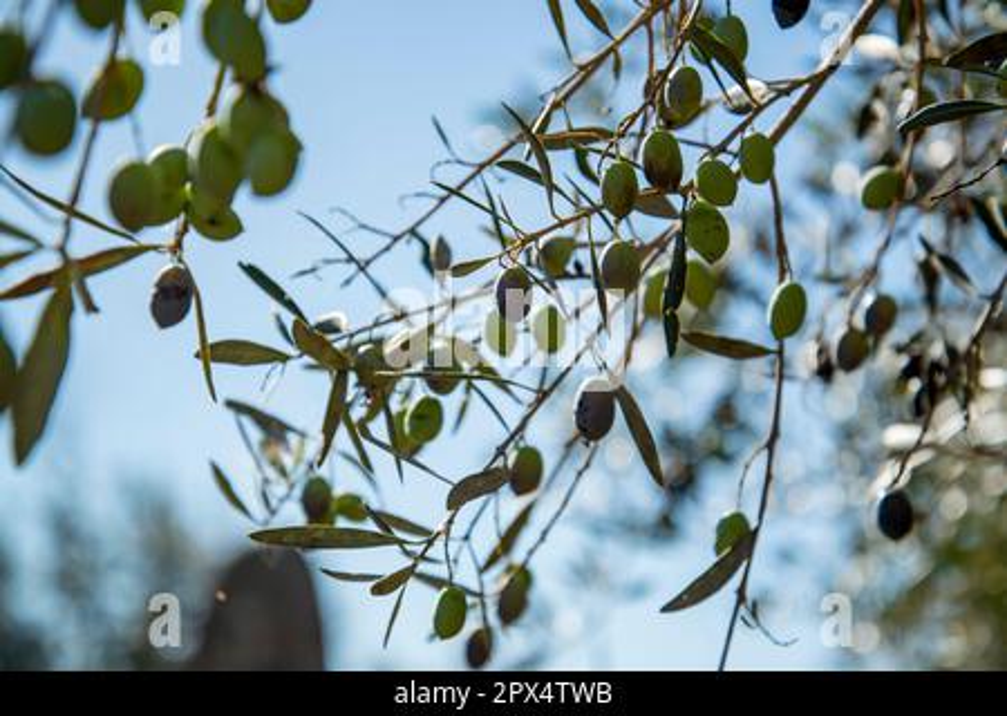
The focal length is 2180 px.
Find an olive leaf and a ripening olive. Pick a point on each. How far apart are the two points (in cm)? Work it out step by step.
Olive leaf: at (41, 372), depth ≈ 57.3 cm
Ripening olive: at (215, 164), depth ≈ 57.8 cm
Gap in the image plane ≈ 7.1 cm
Depth gap = 57.8 - 57.3 = 0.5 cm
Total distance = √(gap in the image plane² + depth gap²) = √(7.1² + 0.5²) = 7.1 cm
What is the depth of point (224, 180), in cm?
57.8
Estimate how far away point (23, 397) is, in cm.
56.6
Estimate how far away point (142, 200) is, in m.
0.599
